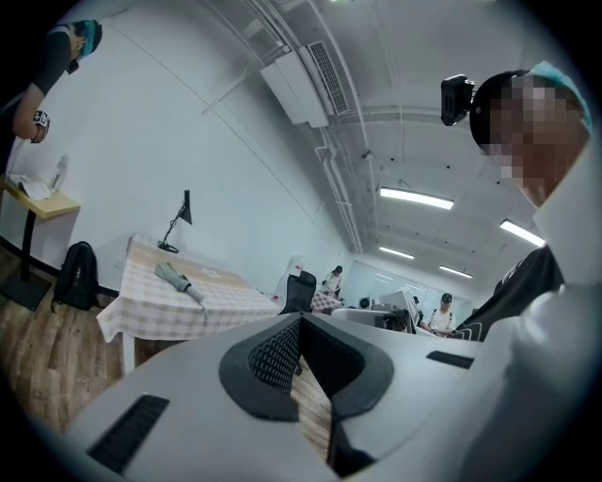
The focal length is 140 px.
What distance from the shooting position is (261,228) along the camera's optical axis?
6.677 ft

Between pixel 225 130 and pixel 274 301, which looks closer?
pixel 225 130

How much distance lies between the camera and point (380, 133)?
186.2 cm

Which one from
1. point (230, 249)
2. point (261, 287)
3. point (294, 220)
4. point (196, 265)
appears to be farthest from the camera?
point (294, 220)

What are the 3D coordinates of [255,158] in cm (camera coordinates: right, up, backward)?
(-58.2, 107.0, -162.4)

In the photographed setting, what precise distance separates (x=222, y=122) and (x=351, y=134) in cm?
213.5

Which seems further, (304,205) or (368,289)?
(368,289)

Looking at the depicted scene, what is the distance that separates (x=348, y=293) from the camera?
499.6 cm

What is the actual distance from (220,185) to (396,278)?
18.567 ft

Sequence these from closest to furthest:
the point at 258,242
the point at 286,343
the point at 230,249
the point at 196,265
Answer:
the point at 286,343 → the point at 196,265 → the point at 230,249 → the point at 258,242

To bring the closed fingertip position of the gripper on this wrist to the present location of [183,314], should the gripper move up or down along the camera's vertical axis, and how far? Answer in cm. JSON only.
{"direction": "down", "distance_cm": 25.9}

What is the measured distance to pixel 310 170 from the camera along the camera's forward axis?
2521mm

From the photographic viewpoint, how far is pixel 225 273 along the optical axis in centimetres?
123.7

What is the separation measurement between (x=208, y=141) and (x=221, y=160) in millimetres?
247

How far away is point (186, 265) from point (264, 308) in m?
0.654

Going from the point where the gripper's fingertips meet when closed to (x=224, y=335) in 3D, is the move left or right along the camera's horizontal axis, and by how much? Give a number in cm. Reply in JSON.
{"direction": "left", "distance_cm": 5.2}

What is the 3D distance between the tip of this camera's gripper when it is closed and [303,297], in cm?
182.3

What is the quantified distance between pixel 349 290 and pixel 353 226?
2.658 meters

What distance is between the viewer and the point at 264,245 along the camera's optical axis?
2162 mm

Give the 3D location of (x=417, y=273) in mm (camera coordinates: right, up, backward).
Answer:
(4187, -1132, -4234)

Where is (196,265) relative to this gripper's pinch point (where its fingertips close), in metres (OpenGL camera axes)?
(-0.857, -0.140, -0.886)

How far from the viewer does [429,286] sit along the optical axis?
3.893 m

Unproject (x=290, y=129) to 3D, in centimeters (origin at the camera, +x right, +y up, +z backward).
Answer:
(-16.7, 176.6, -188.4)

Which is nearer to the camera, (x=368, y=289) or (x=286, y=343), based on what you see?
(x=286, y=343)

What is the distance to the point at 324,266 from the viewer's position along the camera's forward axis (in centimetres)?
410.7

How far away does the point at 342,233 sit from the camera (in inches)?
178.63

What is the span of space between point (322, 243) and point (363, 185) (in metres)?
1.877
